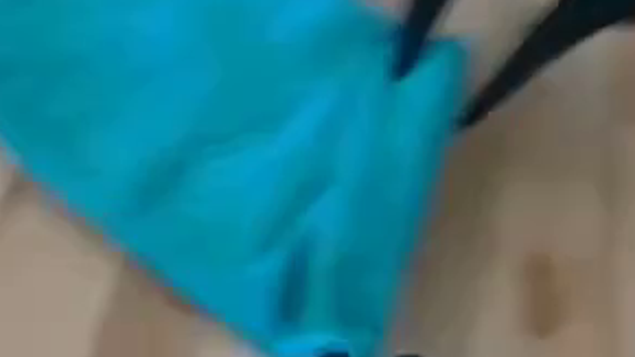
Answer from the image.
Point 425,281 to point 110,189, how far? Use cm.
about 11.2 centimeters

From this vantage point, how far off is point 110,189? Use cm.
about 23.5 centimeters

Between point 290,329 and point 465,338, how far is it? Use cm.
about 6.3 centimeters

Can you measure point 95,3 to point 287,301? Use cm.
about 13.2 centimeters

